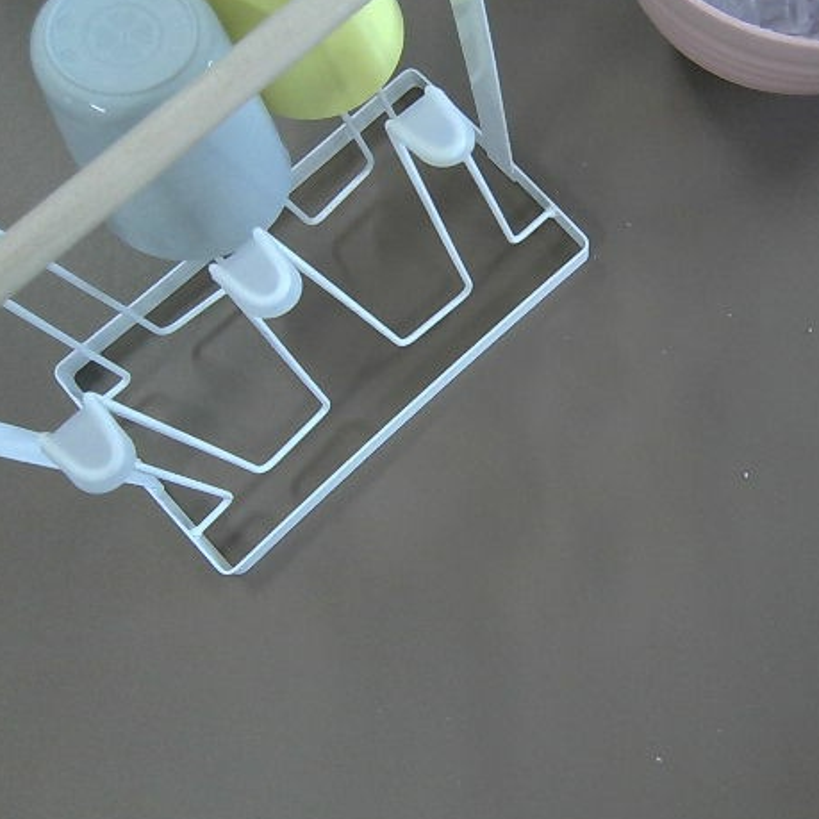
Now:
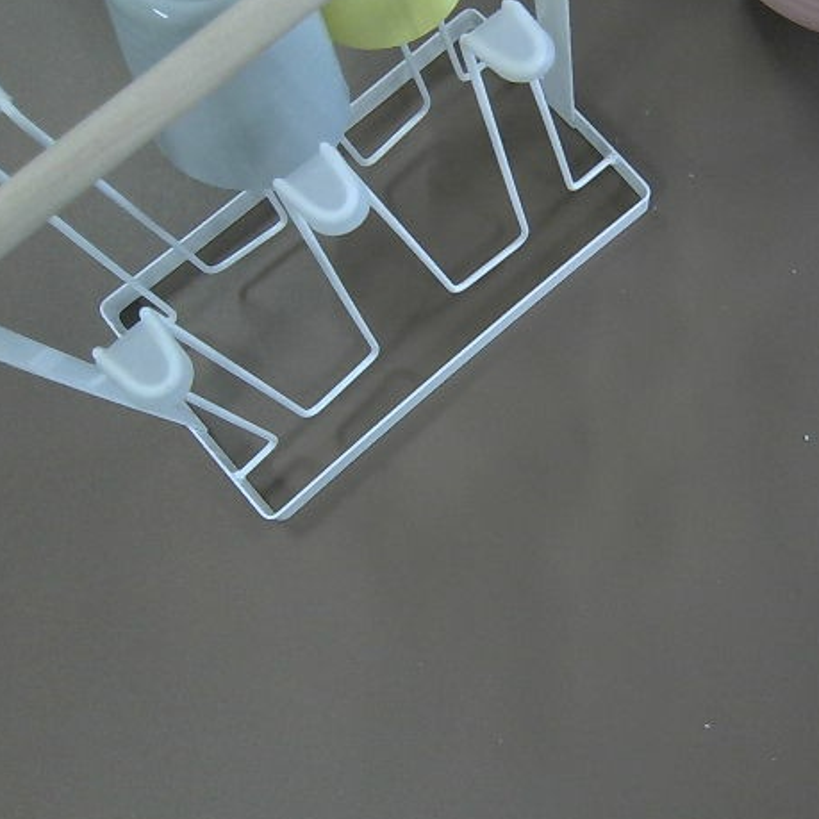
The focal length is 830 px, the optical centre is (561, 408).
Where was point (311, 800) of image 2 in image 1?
out of view
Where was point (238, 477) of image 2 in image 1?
[195, 534]
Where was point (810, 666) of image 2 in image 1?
[757, 696]
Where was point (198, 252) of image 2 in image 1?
[148, 315]
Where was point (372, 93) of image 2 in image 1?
[314, 155]
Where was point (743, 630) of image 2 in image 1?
[691, 664]
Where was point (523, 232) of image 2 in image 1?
[467, 287]
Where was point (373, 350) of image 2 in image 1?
[324, 405]
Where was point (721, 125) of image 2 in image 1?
[656, 175]
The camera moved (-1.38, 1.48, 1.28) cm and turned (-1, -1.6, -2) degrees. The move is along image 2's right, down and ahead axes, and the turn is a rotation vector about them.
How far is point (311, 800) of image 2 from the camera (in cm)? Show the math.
Same point in image 1: out of view, so can't triangulate
Depth ≈ 35.8 cm
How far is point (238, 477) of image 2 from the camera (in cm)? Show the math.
Same point in image 1: (195, 534)
Lens distortion: small
With the camera's turn undone = (195, 534) rotated by (1, 1.6, 2) degrees = (219, 506)
Disparity in y = 506 − 477 = 29 px
Pixels from centre = 506 − 408 = 98 px
Depth = (focal length × move down − pixels from centre × move ahead) / disparity = (830 × 1.48 − 98 × 1.28) / 29 = (1228.4 − 125.44) / 29 = 1102.96 / 29 = 38.0 cm
